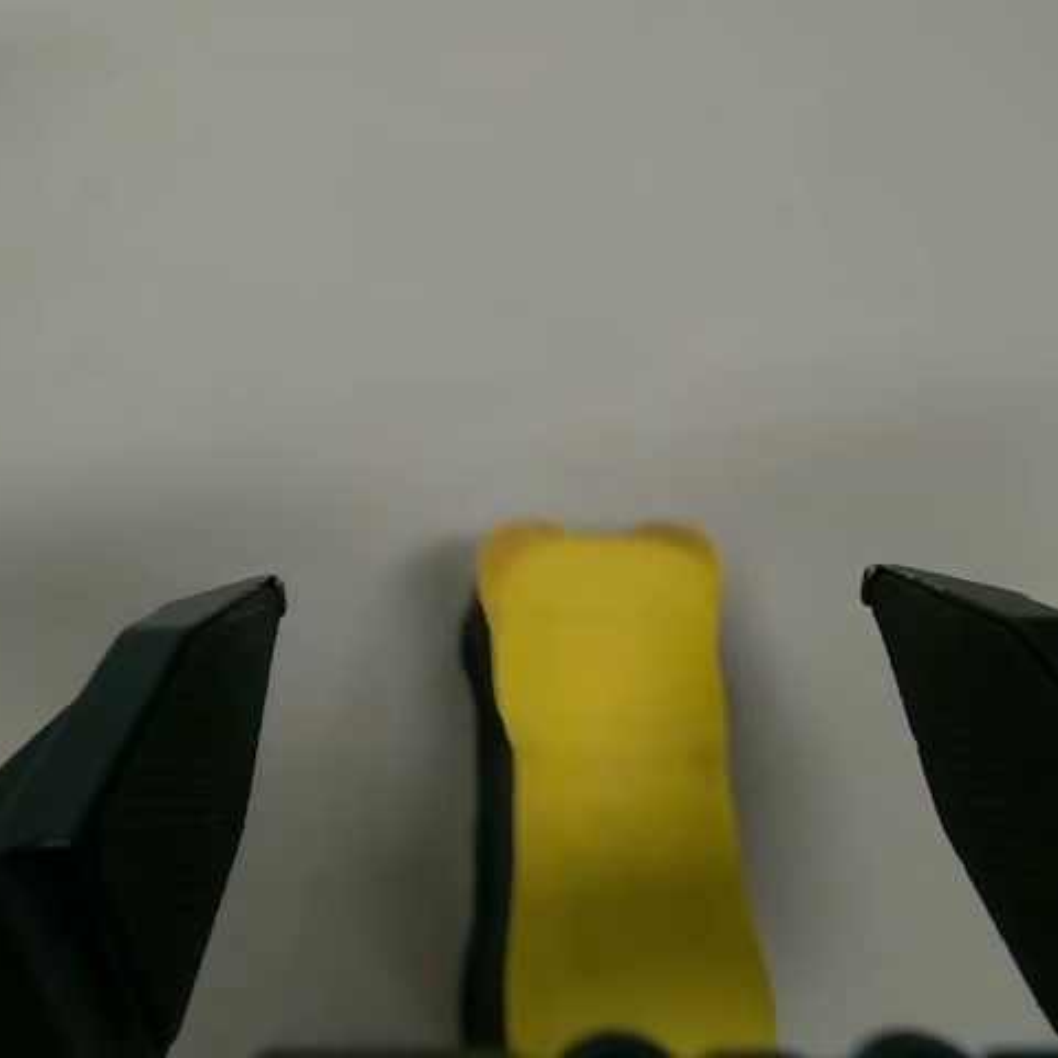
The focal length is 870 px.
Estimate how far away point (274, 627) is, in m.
0.101
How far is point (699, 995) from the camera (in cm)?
10.1
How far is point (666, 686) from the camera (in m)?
0.122
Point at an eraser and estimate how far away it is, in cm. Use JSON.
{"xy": [616, 774], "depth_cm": 11.5}
